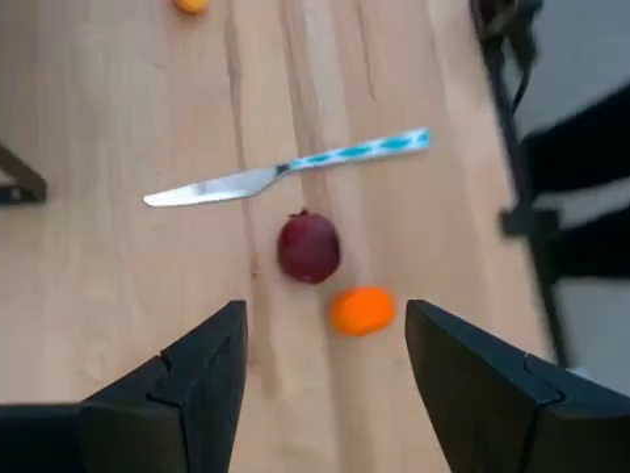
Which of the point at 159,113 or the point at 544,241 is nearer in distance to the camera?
the point at 159,113

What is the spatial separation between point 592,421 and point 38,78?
37.2cm

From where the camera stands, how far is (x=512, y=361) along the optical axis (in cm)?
7.4

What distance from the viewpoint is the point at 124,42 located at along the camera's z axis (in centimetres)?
32.4

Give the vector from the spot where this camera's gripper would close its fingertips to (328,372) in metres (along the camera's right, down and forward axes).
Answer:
(0.007, 0.076, 0.191)

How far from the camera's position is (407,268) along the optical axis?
33.3 centimetres

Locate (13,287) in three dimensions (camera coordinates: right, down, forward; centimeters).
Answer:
(-20.0, 3.4, 26.7)

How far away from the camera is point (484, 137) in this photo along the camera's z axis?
0.380 meters

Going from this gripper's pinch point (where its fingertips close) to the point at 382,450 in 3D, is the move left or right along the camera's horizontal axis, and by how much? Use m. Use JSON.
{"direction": "right", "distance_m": 0.044}

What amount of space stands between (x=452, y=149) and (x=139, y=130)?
254mm

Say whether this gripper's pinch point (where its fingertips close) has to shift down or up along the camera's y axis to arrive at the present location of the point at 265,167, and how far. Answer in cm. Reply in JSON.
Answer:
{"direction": "up", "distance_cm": 7.3}

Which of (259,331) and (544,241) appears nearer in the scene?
(259,331)

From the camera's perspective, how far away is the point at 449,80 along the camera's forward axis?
1.265ft

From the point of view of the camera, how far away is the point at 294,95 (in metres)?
0.346

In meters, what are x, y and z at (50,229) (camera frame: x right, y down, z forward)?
(-0.182, -0.005, 0.279)

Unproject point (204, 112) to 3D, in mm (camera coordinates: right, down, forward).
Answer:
(-86, -96, 325)

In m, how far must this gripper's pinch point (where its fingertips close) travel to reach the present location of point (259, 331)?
0.196

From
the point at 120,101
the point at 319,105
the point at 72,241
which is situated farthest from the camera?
the point at 319,105

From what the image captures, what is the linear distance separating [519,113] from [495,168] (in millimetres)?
69

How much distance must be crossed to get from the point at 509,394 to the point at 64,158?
31.8cm

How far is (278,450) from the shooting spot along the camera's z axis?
28.0 centimetres

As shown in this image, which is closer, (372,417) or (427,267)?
(372,417)

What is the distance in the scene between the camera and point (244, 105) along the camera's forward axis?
334 mm

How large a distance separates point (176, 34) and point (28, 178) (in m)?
0.165

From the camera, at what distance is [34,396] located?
255mm

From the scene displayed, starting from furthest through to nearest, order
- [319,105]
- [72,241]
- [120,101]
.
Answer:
[319,105] > [120,101] > [72,241]

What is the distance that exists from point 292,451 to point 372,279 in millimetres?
133
